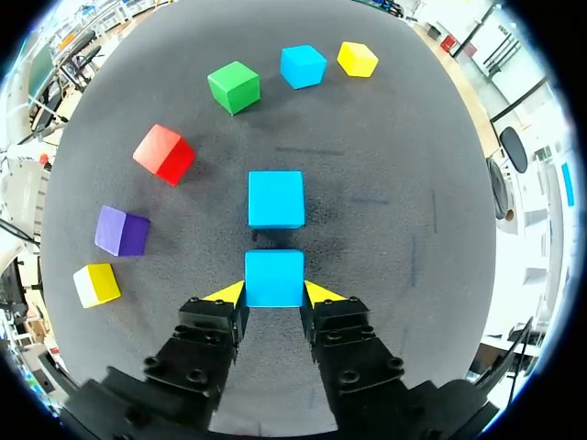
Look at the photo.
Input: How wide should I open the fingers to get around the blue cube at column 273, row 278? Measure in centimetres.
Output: Something like 3.0 centimetres.
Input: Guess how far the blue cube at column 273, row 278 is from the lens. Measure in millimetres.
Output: Maybe 94 millimetres.
